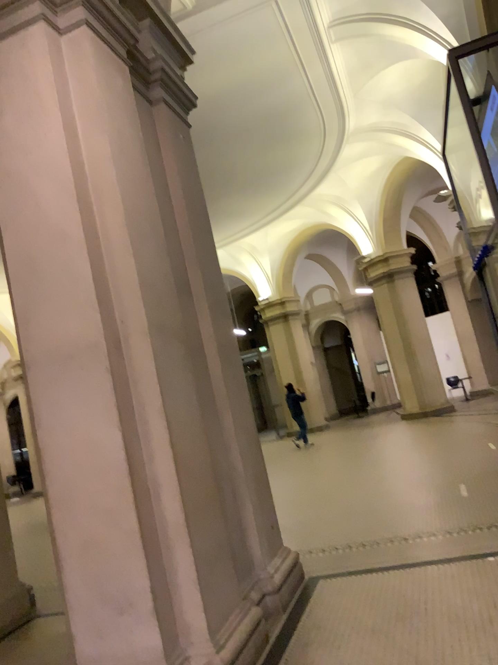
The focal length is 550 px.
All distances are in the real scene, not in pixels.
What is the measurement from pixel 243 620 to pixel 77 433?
1.41 metres

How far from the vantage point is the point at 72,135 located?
10.7ft

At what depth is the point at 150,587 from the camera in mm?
2965

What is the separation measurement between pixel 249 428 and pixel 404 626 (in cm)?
175

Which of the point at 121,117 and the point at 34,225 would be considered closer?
the point at 34,225

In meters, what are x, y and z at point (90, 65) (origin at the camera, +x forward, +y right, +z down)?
(3.38, -0.96, -1.59)

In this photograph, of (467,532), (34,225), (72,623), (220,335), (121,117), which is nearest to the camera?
(72,623)

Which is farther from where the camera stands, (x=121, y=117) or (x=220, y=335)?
(x=220, y=335)

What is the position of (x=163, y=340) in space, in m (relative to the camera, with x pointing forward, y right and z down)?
(3.27, -0.50, 0.09)

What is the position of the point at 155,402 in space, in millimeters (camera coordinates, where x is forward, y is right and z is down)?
(3100, -516, 432)

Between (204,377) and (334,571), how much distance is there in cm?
193

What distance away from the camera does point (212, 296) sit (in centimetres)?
438

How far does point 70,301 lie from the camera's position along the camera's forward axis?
3.12 metres

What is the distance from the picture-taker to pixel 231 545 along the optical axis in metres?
3.55

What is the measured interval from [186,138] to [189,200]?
2.31 feet

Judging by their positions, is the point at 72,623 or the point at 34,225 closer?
the point at 72,623

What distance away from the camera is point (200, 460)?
336 cm

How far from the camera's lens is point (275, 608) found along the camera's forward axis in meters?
3.57

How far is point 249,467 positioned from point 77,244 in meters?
2.15

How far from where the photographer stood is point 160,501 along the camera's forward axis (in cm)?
300

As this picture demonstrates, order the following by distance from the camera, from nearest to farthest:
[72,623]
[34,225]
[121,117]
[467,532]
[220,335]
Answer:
[72,623], [34,225], [121,117], [220,335], [467,532]

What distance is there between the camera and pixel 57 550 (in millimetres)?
3072

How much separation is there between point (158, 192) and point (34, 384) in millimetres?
1557
